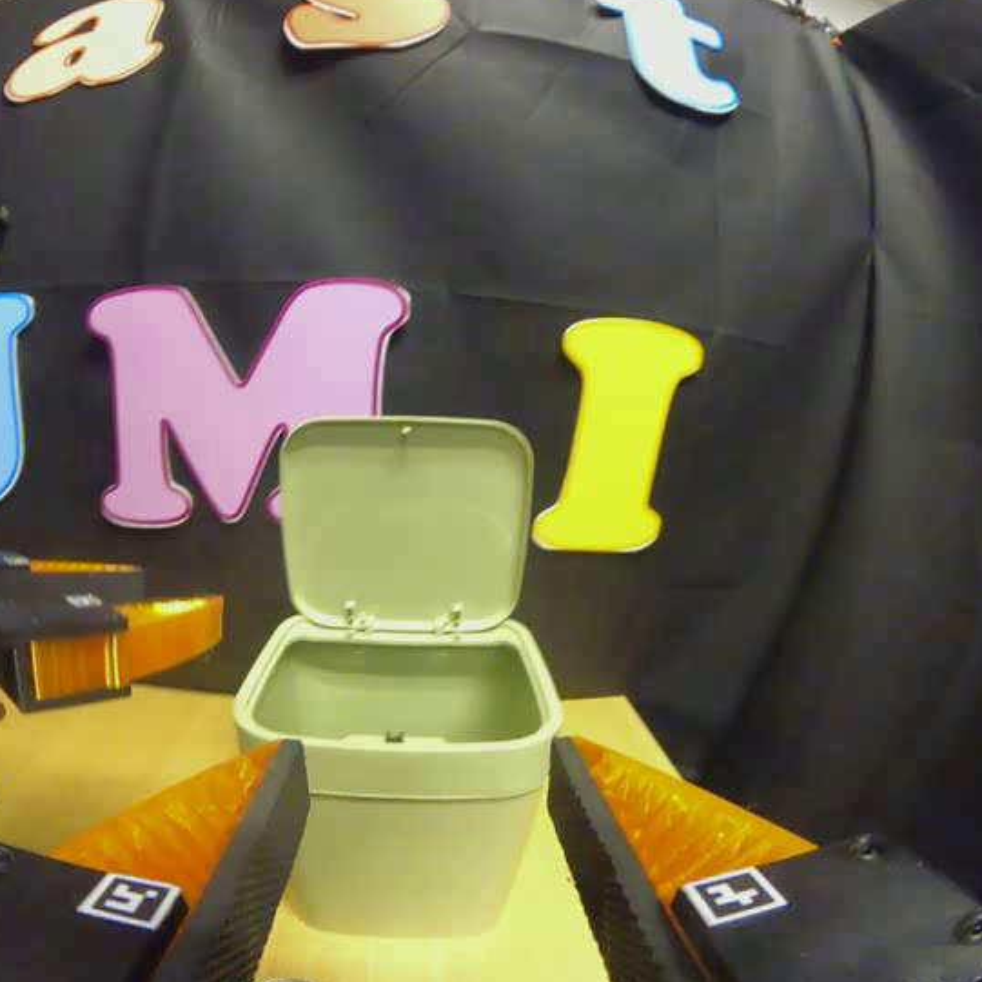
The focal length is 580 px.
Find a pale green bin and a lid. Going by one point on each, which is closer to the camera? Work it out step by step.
Pale green bin: pixel (402, 676), depth ≈ 50.5 cm
Lid: pixel (402, 489), depth ≈ 44.4 cm
Comparison: 44.4 < 50.5
Closer: lid
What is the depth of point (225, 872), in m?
0.080
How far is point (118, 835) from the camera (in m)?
0.086
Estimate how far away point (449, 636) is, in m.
0.475
